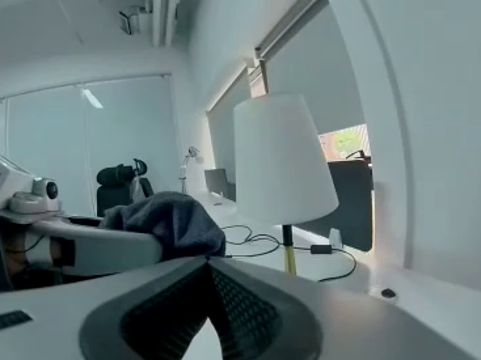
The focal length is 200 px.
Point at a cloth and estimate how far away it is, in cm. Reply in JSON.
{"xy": [176, 220], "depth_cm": 14.8}
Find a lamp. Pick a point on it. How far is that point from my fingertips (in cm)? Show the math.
Where the fingertips would meet: pixel (202, 257), depth: about 10.7 cm
Lamp: pixel (283, 178), depth: about 23.9 cm
Forward = object depth - fingertip depth = 23.9 - 10.7 = 13.2 cm
Right of the fingertips: about 9.3 cm
Down from the fingertips: about -3.5 cm
Total distance = sqrt(forward^2 + right^2 + down^2) = sqrt(13.2^2 + 9.3^2 + (-3.5)^2) = 16.5 cm
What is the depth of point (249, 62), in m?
1.34
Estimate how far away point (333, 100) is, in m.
0.73
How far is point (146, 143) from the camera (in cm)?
235.4
